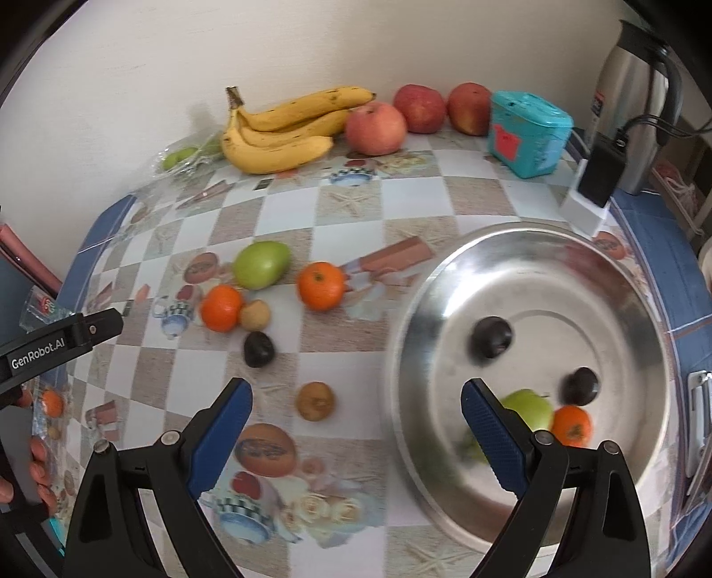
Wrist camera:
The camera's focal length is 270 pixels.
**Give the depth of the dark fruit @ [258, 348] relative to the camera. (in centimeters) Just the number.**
18.5

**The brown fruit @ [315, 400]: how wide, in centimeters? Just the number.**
2.6

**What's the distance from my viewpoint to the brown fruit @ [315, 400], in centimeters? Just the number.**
15.9

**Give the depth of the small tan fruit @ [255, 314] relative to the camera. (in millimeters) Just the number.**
200

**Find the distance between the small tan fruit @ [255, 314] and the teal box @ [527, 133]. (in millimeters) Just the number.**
310

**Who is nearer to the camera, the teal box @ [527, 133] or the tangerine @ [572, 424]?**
tangerine

